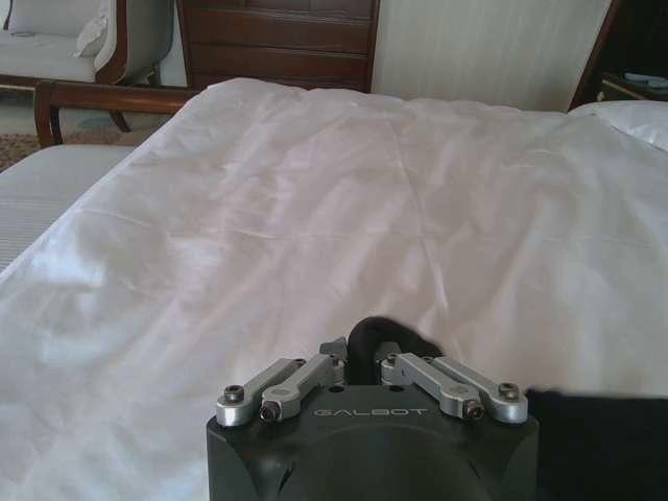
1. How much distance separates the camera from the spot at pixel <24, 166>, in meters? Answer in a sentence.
That's 1.036 metres.
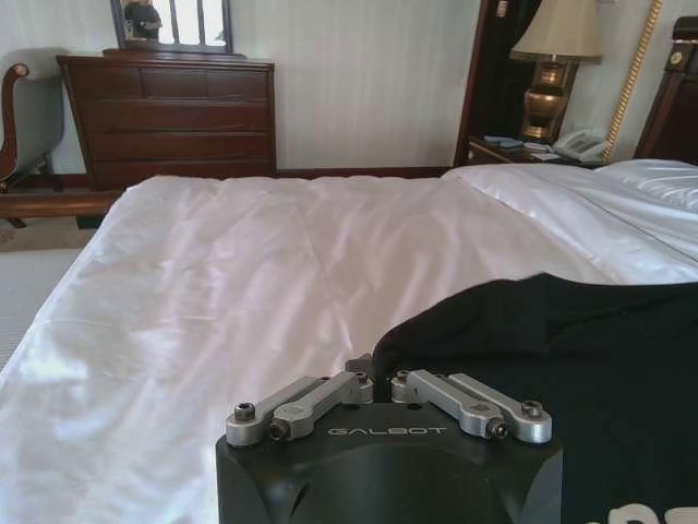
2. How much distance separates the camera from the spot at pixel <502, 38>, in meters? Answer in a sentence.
That's 3.176 metres.
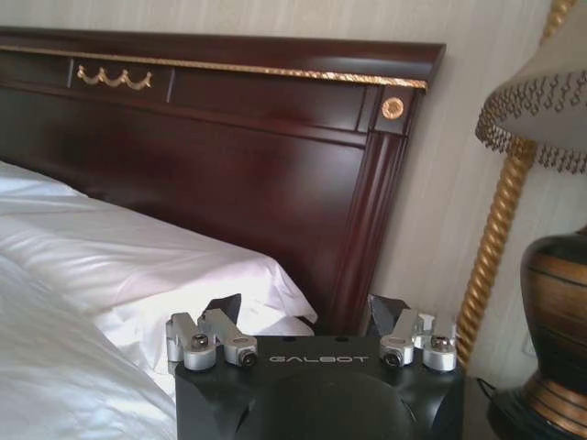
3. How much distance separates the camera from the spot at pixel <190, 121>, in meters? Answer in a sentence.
That's 1.017 metres.
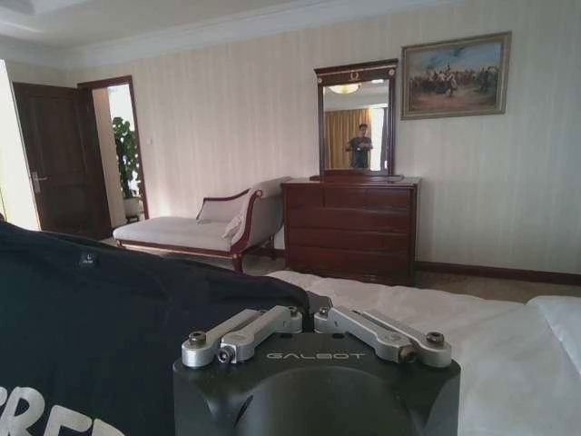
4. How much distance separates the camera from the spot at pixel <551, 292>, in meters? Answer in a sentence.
That's 2.762 metres.
